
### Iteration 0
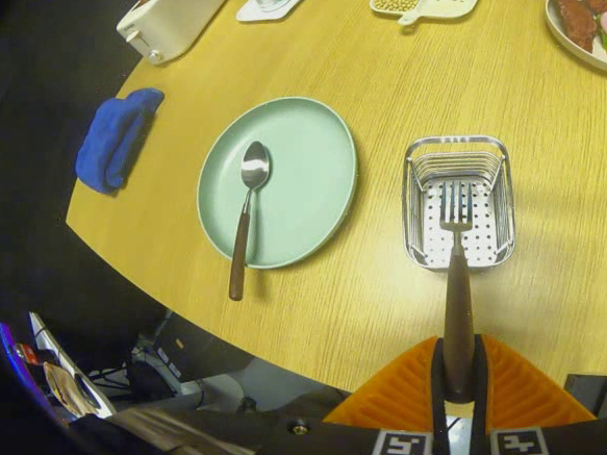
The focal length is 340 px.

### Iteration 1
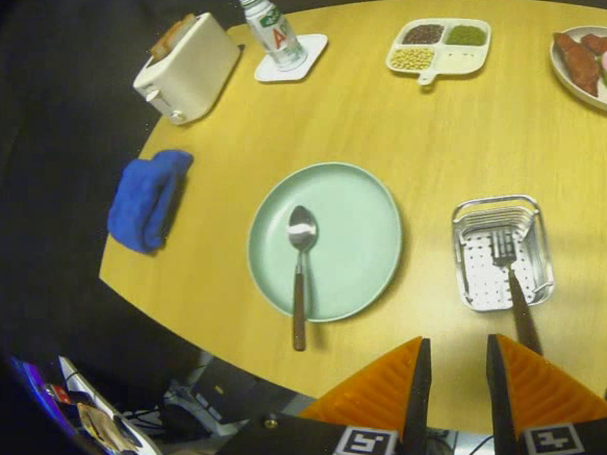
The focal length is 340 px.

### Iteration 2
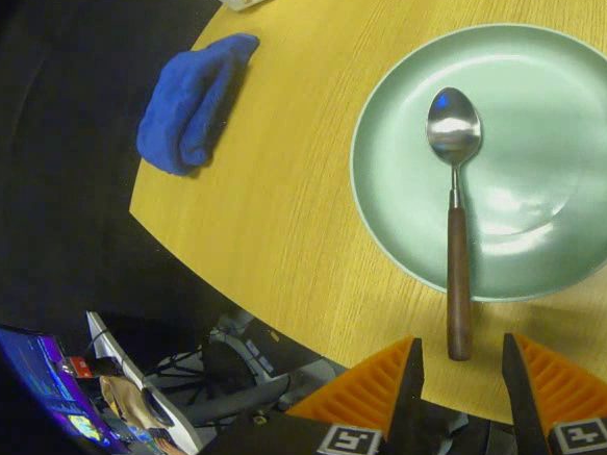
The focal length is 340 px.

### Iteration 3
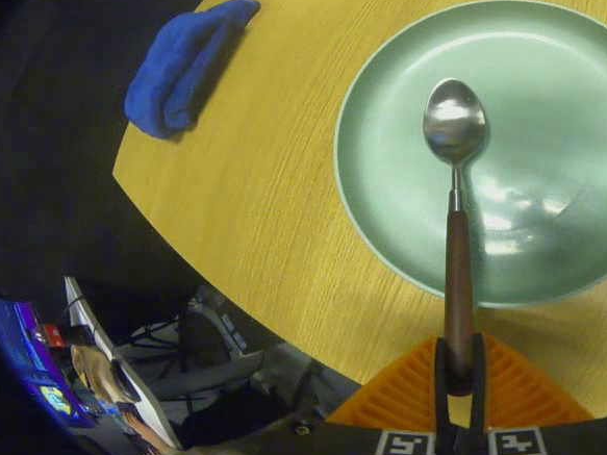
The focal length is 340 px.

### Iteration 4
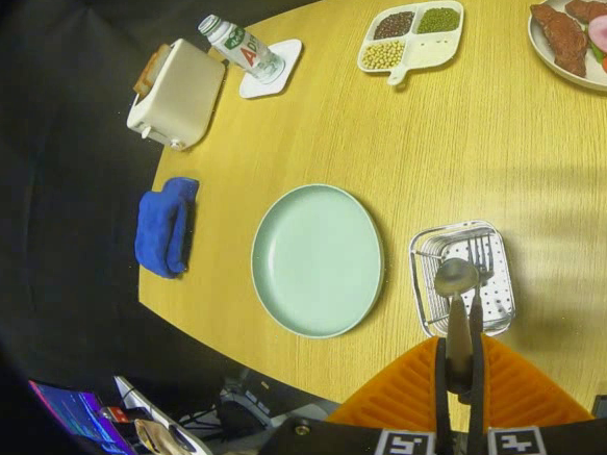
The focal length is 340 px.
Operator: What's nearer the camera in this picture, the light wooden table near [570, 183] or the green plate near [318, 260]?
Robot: the light wooden table
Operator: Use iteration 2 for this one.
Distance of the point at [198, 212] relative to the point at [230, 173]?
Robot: approximately 3.1 inches
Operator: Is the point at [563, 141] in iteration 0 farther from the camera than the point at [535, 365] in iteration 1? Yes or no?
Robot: yes
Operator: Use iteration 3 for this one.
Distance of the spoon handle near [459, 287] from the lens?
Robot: approximately 5.4 inches
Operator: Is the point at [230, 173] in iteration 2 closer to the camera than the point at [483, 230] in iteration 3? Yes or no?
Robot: no
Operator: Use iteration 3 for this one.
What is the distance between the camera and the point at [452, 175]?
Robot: approximately 6.9 inches
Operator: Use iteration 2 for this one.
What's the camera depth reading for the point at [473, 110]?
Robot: approximately 7.9 inches
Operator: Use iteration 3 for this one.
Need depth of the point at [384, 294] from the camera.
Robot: approximately 8.6 inches
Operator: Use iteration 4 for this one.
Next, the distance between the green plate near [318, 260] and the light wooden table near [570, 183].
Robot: approximately 12.4 inches
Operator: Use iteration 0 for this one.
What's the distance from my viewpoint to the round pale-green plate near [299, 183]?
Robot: approximately 14.8 inches
